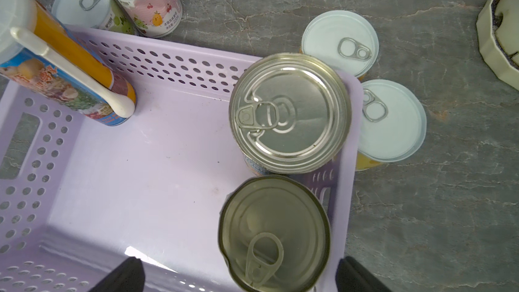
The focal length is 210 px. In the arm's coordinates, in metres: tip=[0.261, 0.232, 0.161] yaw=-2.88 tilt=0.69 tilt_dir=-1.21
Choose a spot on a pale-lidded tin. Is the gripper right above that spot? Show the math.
Pale-lidded tin: at (290, 101)
Going straight down, the gripper lands at: (244, 251)
Gap right in the image ~ 0.034 m
Gap up in the image ~ 0.095 m
Image right, in the arm's axes = (cos(yaw), sin(yaw)) = (cos(-2.88), sin(-2.88)) = (-0.966, -0.259)
Image up, in the arm's axes = (-sin(yaw), cos(yaw)) = (0.259, -0.966)
Move = gap right * image right + gap up * image up = 0.034 * (-0.966, -0.259) + 0.095 * (0.259, -0.966) = (-0.008, -0.101) m
Target = tip + move = (0.261, 0.232) + (-0.008, -0.101) = (0.253, 0.131) m
Length of the move = sqrt((-0.008)**2 + (-0.101)**2) = 0.101 m
Lined up (within 0.02 m)? 0.101 >= 0.02, so no
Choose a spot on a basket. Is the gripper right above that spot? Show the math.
Basket: at (111, 194)
Going straight down, the gripper lands at: (244, 251)
Gap right in the image ~ -0.176 m
Gap up in the image ~ 0.039 m
Image right, in the arm's axes = (cos(yaw), sin(yaw)) = (cos(-2.88), sin(-2.88)) = (-0.966, -0.259)
Image up, in the arm's axes = (-sin(yaw), cos(yaw)) = (0.259, -0.966)
Move = gap right * image right + gap up * image up = -0.176 * (-0.966, -0.259) + 0.039 * (0.259, -0.966) = (0.180, 0.008) m
Target = tip + move = (0.261, 0.232) + (0.180, 0.008) = (0.441, 0.240) m
Length of the move = sqrt(0.180**2 + 0.008**2) = 0.180 m
Lined up (within 0.02 m)? 0.180 >= 0.02, so no
